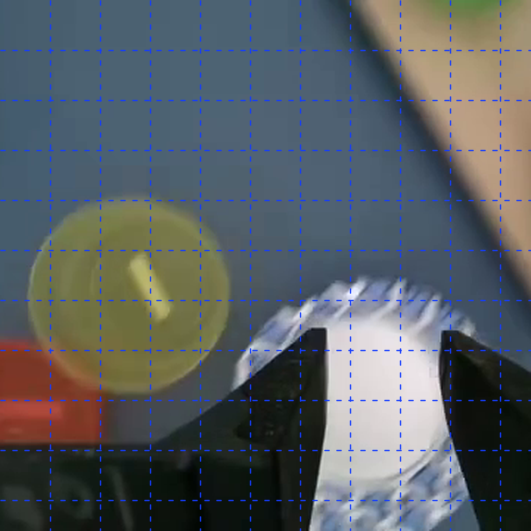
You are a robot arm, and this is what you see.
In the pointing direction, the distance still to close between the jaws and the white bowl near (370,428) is 19.1 cm.
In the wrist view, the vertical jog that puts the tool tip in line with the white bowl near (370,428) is 17.8 cm down.
